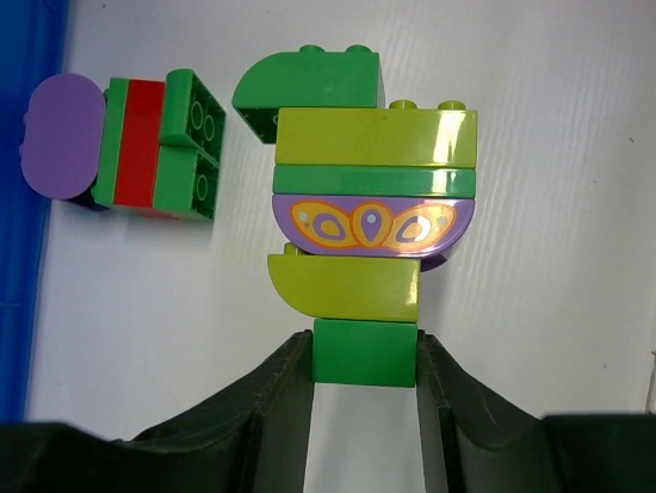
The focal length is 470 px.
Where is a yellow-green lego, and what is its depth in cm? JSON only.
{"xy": [403, 136], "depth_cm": 14.3}
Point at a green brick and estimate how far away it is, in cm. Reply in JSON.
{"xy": [359, 352], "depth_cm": 13.9}
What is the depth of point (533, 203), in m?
0.26
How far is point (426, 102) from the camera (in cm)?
26.0
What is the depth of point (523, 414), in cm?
8.4
